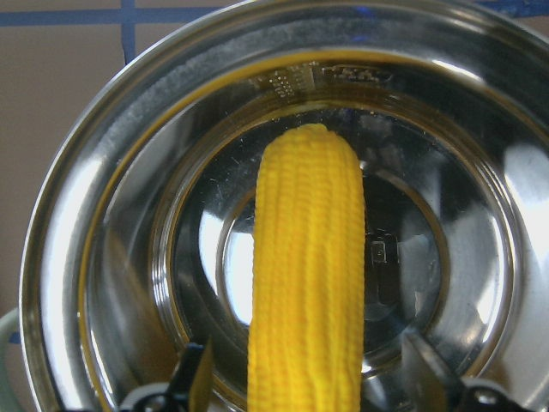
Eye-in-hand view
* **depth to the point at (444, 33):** 13.7 cm.
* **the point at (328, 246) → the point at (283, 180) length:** 3.6 cm.
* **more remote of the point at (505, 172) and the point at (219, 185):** The point at (219, 185).
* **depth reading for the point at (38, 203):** 15.0 cm.
